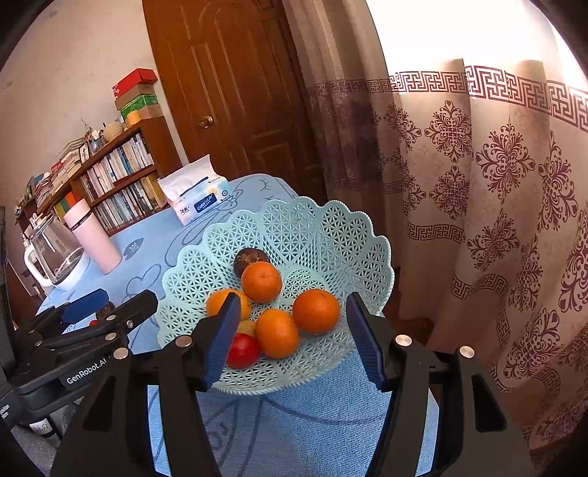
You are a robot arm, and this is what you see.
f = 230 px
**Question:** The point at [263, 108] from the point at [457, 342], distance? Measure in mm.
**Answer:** 1320 millimetres

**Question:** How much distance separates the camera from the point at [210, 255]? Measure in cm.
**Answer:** 25.1 centimetres

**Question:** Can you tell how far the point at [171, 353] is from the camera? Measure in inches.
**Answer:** 2.6 inches

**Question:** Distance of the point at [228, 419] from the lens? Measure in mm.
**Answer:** 128 millimetres

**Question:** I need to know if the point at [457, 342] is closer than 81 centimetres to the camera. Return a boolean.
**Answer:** true

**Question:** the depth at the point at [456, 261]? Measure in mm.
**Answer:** 377 millimetres

